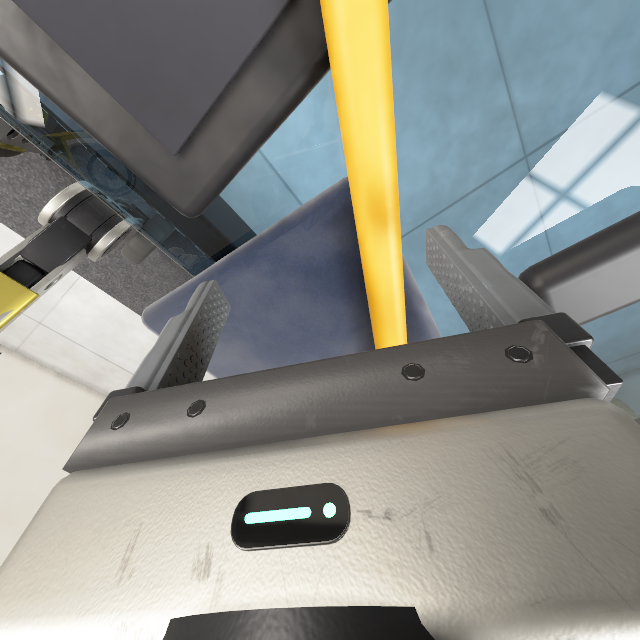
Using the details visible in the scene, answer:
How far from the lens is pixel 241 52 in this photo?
129 mm

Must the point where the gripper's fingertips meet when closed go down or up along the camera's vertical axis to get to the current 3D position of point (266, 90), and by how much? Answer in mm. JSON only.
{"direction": "up", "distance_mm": 88}

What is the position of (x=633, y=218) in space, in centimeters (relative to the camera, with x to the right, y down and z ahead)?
(21.4, -6.9, 19.2)

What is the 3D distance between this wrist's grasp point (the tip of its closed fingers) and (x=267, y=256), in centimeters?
6.0

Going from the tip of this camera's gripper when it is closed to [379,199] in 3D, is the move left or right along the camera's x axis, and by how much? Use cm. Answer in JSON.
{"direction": "right", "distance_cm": 3.2}

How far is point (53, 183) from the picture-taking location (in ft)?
2.78

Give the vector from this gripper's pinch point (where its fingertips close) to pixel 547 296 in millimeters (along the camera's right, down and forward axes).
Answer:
(173, 8, 62)

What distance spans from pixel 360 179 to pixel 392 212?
0.03 m

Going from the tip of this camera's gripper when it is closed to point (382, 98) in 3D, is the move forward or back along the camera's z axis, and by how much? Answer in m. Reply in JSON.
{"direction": "back", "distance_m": 0.027}

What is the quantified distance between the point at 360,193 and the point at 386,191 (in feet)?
0.04

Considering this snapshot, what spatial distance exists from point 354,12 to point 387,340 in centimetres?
17.5

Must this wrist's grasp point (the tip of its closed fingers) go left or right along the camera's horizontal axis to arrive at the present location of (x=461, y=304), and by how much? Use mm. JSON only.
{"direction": "right", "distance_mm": 54}

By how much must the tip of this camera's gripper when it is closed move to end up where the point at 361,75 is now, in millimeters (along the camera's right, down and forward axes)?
(18, -77, -33)

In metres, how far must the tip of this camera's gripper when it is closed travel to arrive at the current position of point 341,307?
0.07

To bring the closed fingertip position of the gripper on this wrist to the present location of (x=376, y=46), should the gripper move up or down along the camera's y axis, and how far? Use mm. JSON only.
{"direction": "up", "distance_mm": 84}

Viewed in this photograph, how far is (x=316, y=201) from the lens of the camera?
0.585 ft

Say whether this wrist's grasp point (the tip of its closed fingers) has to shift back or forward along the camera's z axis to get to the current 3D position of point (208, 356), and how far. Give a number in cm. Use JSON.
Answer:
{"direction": "back", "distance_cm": 2.1}

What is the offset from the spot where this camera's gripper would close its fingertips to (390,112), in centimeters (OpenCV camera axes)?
(3.3, -6.9, -2.2)

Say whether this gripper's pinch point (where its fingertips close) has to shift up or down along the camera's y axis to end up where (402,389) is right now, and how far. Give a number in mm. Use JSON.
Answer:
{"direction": "down", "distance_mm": 40}

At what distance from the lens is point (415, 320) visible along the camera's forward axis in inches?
9.08
